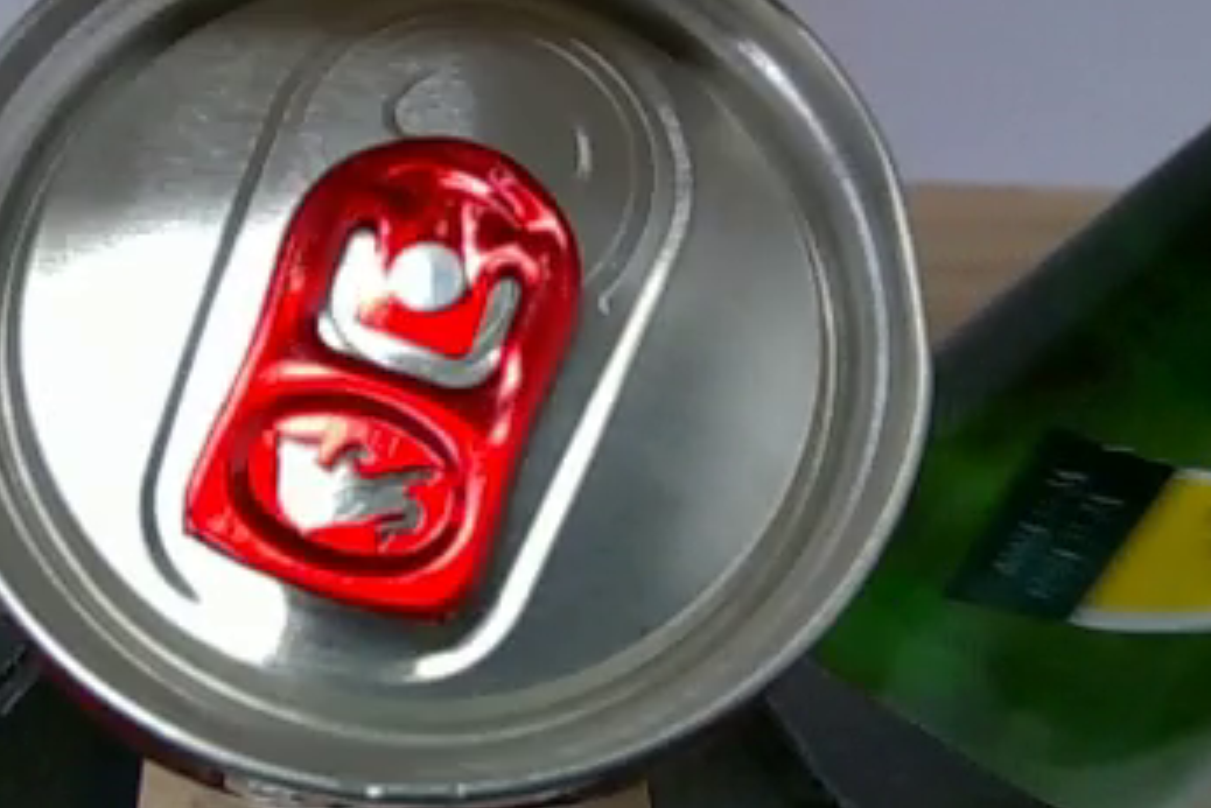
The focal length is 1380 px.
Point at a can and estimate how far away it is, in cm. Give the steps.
Pixel: (414, 316)
Edge pixels: (3, 607), (827, 58)
Size in pixels = sqrt((827 - 3)**2 + (607 - 58)**2) = 990 px
Real size ~ 6.2 cm
Distance from the camera = focal length * real size / size in pixels = 1380 * 6.2 / 990 = 8.6 cm
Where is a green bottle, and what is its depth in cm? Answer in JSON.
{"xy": [1198, 428], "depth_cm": 13.7}
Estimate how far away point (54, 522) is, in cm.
8.4
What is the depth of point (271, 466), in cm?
8.6
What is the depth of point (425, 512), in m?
0.085
